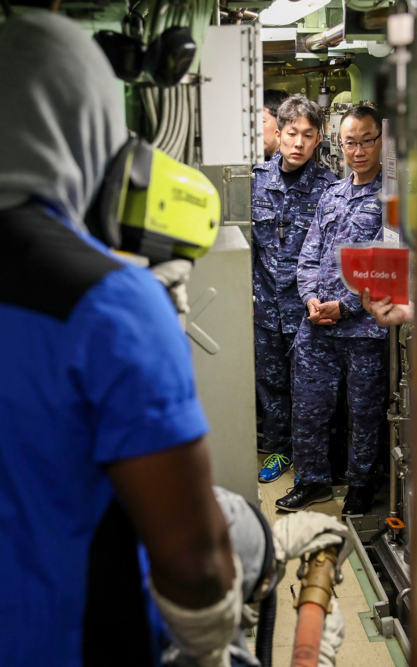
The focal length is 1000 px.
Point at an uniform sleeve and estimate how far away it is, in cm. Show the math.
Pixel: (137, 370)
Endpoints: (124, 270), (148, 453)
Apparent size = sqrt((148 - 124)**2 + (453 - 270)**2) = 185 px
Real size ~ 30.6 cm
Depth = focal length * real size / apparent size = 1000 * 30.6 / 185 = 165.4 cm
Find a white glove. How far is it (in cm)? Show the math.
Pixel: (304, 534)
Endpoints: (273, 542), (342, 523)
Apparent size = sqrt((342 - 273)**2 + (542 - 523)**2) = 72 px
Real size ~ 15.0 cm
Depth = focal length * real size / apparent size = 1000 * 15.0 / 72 = 208.3 cm
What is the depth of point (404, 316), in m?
2.962
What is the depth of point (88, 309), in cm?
164.8
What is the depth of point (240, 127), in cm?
248.9
